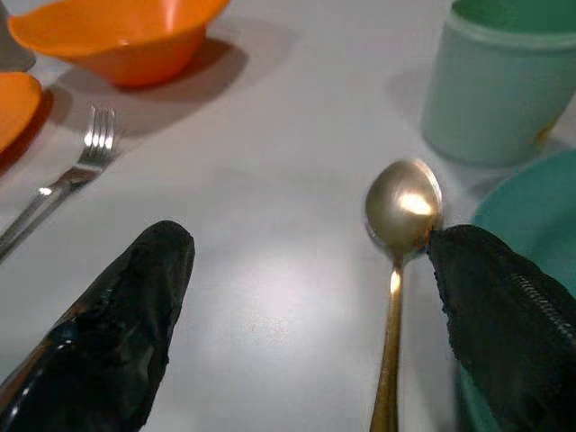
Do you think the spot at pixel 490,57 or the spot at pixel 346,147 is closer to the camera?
The spot at pixel 490,57 is nearer the lens.
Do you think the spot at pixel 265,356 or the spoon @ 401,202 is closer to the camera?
The spot at pixel 265,356 is nearer the lens.
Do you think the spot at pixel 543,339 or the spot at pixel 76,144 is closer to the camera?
The spot at pixel 543,339 is nearer the lens.
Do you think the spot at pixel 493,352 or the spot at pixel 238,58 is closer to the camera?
The spot at pixel 493,352 is nearer the lens.
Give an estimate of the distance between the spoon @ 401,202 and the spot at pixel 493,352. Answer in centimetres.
Approximately 13.0 centimeters.
